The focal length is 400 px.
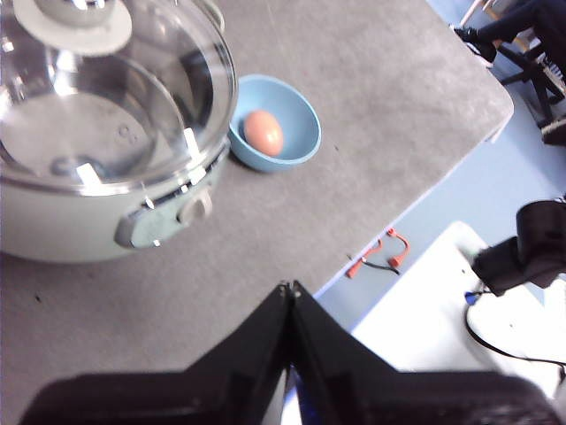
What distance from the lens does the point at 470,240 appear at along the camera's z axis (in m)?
0.586

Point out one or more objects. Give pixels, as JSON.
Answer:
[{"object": "red-handled cable", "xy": [393, 260]}]

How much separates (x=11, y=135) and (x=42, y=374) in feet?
0.655

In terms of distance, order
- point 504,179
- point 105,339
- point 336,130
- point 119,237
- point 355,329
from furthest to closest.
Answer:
1. point 504,179
2. point 336,130
3. point 355,329
4. point 105,339
5. point 119,237

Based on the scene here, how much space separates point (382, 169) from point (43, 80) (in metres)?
0.414

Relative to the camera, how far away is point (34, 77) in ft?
1.193

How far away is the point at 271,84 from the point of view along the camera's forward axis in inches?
19.16

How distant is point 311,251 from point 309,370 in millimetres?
371

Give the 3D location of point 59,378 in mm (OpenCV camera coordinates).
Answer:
(-177, 127, 310)

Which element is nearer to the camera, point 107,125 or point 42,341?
point 42,341

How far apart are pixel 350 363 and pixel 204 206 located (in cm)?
25.7

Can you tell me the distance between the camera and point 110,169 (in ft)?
1.221

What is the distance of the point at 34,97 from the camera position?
0.368m

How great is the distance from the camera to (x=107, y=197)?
259 millimetres

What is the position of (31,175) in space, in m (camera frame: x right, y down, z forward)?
(-0.155, -0.023, 0.243)

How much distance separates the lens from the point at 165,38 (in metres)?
0.372

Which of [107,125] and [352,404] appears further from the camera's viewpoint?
[107,125]

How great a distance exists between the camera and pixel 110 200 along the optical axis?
10.32 inches
